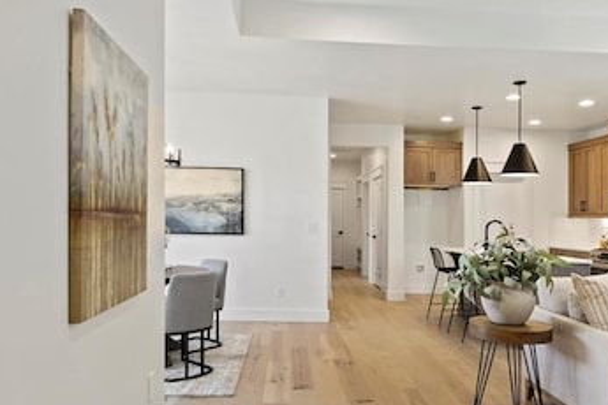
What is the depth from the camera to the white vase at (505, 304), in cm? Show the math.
Edge pixels: (481, 303), (536, 303)
Physical size parallel to the image plane ≈ 32.0 cm
Apparent size = 536 - 481 = 55 px
Focal length ≈ 490 px
Depth = focal length × physical size / apparent size = 490 × 32.0 / 55 = 285.1 cm
